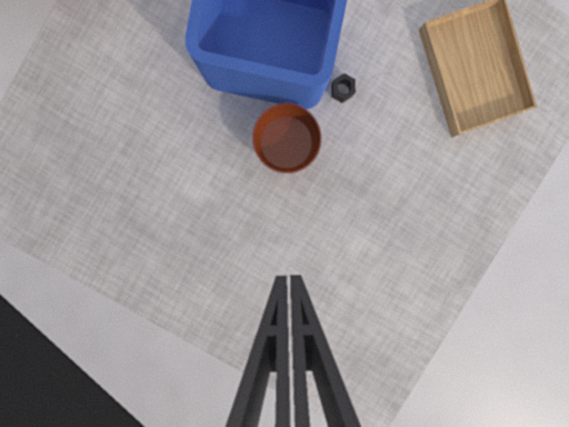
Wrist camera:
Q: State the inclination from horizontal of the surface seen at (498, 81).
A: ~0 degrees
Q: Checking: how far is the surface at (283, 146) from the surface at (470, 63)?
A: ~0.184m
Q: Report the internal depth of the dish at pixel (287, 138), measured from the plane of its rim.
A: ~0.015m
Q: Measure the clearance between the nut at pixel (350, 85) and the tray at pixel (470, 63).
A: ~0.072m
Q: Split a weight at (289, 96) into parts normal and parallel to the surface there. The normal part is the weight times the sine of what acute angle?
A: ~0 degrees
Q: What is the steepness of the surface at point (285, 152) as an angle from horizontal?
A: ~0 degrees
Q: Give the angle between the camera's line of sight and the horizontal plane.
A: ~87 degrees
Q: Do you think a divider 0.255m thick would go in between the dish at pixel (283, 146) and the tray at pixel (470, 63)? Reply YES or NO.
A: NO
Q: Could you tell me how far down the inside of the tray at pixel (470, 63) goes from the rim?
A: ~0.008m
